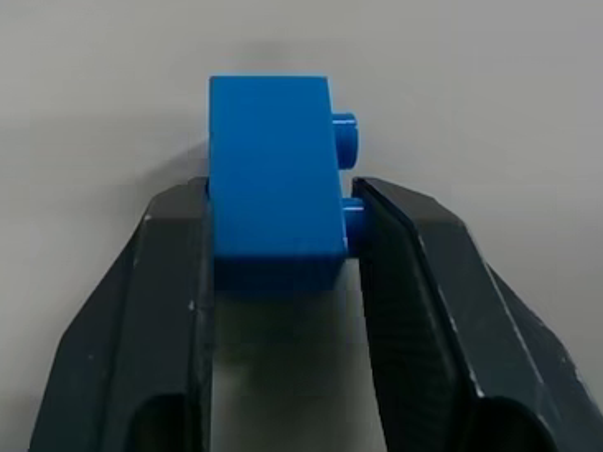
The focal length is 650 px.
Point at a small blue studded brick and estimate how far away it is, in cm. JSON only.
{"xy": [274, 185], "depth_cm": 9.1}
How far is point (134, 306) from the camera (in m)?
0.07
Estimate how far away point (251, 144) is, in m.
0.10
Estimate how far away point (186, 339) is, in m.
0.06
